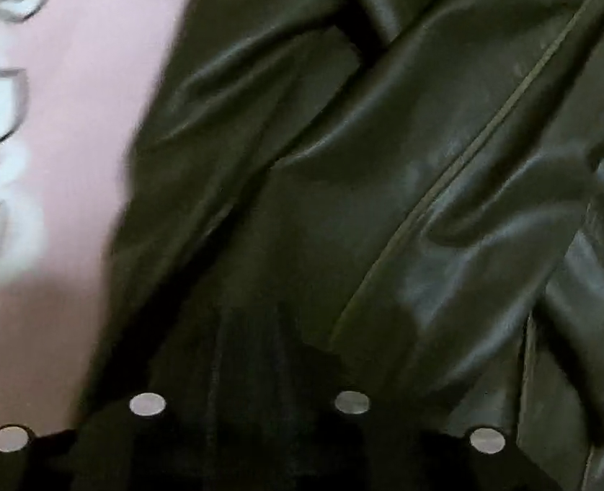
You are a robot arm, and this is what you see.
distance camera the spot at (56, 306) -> Somewhere near 16.3 centimeters.
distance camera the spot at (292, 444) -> Somewhere near 7.7 centimeters.
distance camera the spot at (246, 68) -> Somewhere near 18.1 centimeters.
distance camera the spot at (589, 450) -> Somewhere near 26.5 centimeters.
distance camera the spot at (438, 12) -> Somewhere near 21.7 centimeters.
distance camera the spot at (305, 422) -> Somewhere near 8.1 centimeters.
